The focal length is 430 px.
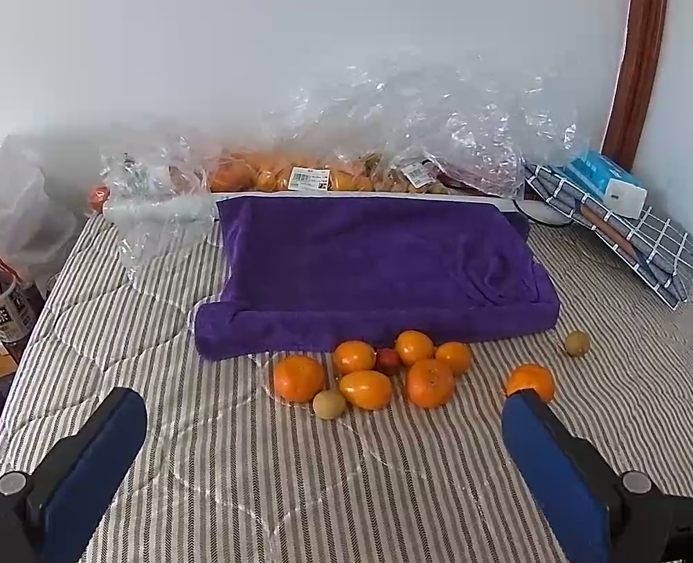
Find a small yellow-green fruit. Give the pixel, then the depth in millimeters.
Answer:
(577, 343), 386 millimeters

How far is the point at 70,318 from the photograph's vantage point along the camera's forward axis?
1.252ft

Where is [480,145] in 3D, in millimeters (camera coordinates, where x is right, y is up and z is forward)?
(199, 198, 583)

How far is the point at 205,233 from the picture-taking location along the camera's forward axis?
504 mm

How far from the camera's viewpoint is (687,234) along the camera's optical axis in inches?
22.80

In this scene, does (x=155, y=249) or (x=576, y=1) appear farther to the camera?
(x=576, y=1)

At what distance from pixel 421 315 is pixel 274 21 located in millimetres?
469

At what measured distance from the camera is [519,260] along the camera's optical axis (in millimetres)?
477

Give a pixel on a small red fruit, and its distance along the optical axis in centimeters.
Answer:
[388, 358], 35.9 centimeters

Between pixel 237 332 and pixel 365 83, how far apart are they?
17.18 inches

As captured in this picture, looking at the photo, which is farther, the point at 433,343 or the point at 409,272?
the point at 409,272

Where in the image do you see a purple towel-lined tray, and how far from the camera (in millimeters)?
(373, 266), 480 millimeters

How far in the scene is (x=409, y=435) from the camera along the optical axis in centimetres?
31.9

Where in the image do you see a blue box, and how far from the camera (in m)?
[609,184], 0.556 m

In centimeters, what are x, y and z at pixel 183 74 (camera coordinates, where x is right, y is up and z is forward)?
(-24.4, 31.2, 55.3)

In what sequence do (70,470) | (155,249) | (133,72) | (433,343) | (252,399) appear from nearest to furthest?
(70,470) < (252,399) < (433,343) < (155,249) < (133,72)

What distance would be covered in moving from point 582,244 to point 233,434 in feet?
1.780

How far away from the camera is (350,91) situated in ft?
1.948

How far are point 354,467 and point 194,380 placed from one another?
156mm

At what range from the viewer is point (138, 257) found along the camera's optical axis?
0.433 m

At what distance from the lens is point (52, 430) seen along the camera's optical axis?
0.281 m
